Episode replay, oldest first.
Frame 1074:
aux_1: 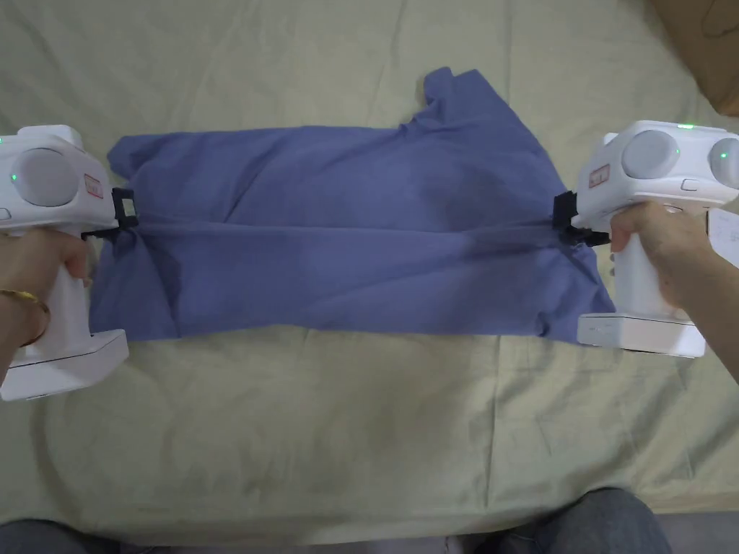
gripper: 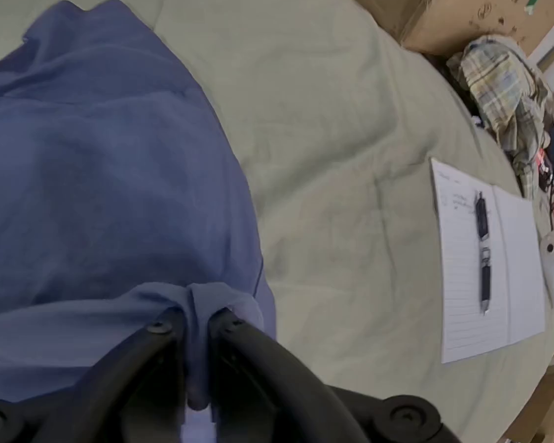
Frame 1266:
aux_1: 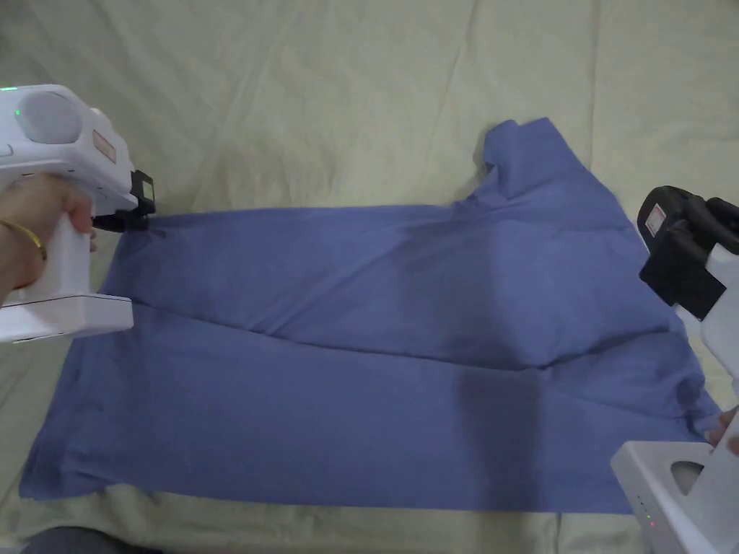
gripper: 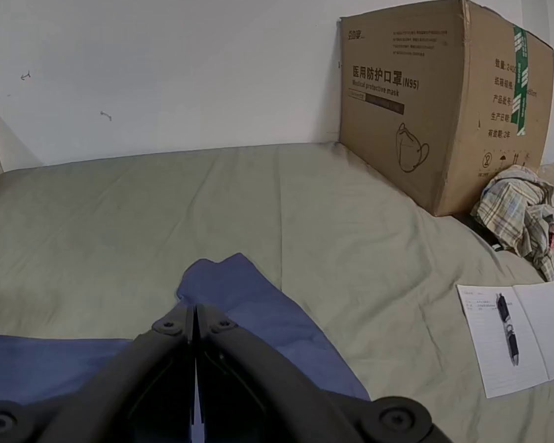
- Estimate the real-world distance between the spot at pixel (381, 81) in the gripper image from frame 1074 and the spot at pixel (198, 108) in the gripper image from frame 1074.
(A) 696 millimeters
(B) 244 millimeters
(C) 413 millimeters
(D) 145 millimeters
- (B)
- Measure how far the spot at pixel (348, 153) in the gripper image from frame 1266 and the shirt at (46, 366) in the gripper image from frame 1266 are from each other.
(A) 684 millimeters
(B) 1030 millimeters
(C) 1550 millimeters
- (B)
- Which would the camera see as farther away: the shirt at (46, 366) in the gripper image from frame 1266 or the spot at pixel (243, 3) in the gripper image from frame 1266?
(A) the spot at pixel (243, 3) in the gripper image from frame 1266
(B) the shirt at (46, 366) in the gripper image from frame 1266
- (A)
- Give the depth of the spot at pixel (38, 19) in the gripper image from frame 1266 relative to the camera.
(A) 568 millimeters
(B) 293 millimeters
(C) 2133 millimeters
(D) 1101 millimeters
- (A)
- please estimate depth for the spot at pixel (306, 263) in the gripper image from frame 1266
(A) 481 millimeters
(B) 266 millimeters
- (A)
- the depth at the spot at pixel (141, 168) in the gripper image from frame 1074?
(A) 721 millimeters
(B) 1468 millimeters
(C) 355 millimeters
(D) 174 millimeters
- (D)
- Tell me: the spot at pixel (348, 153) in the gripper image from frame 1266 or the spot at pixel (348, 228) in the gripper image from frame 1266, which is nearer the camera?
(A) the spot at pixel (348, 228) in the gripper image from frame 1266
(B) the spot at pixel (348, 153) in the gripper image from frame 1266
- (A)
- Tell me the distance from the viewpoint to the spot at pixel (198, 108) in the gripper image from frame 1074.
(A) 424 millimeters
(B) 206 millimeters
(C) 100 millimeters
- (B)
